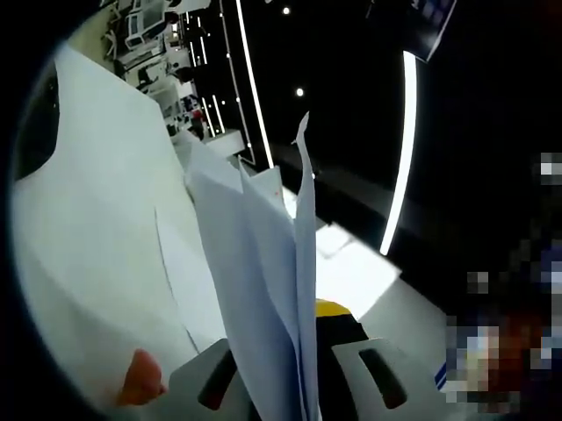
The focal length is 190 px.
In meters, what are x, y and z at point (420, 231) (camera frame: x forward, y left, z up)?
(2.254, -1.829, -0.295)

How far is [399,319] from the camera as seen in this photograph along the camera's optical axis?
2.061 meters

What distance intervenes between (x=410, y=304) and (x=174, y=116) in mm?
4252

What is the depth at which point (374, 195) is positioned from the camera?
2745 millimetres

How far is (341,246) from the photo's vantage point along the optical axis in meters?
3.400

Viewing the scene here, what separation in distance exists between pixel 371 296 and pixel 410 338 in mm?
973

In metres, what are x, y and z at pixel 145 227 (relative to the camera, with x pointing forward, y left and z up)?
(0.144, 0.155, -0.016)

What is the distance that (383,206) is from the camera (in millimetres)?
2687

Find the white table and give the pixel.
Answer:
[88, 229]

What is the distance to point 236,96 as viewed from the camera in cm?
450.7

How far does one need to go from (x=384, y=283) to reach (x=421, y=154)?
80.66 inches

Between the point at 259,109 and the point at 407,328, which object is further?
the point at 259,109

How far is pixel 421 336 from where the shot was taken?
173.2cm

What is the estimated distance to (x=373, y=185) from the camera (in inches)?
105.21

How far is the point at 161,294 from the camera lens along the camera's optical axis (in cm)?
11.0

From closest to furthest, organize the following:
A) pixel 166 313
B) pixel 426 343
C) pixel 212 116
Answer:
pixel 166 313, pixel 426 343, pixel 212 116

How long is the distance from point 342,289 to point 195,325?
2.921 m

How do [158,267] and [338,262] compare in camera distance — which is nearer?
[158,267]
